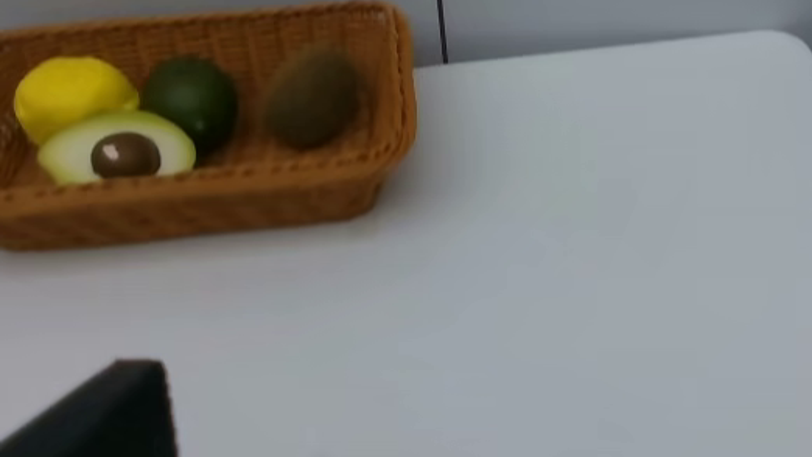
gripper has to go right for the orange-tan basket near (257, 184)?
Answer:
No
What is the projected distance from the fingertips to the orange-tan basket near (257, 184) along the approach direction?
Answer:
38.1 centimeters
